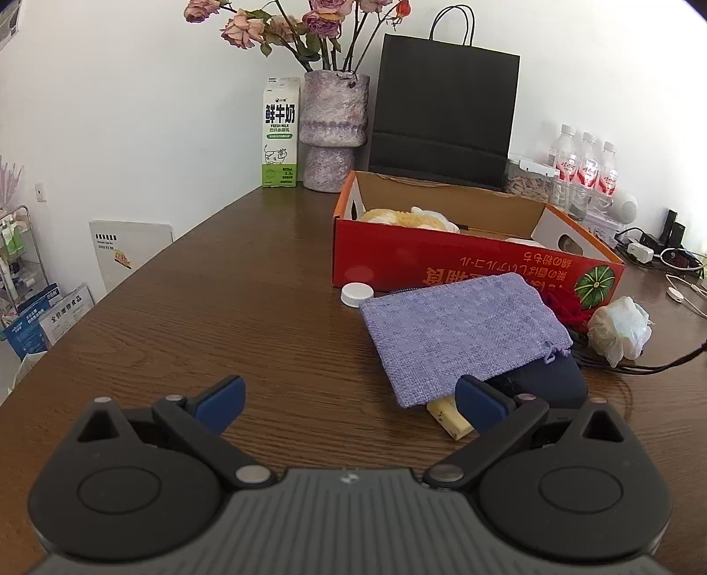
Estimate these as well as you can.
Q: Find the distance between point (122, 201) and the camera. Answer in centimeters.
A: 83.2
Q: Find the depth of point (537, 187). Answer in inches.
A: 21.1
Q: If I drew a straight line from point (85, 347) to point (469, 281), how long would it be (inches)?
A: 13.2
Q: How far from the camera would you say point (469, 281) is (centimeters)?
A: 25.9
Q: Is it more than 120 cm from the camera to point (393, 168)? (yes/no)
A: No.
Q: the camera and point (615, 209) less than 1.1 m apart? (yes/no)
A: Yes.
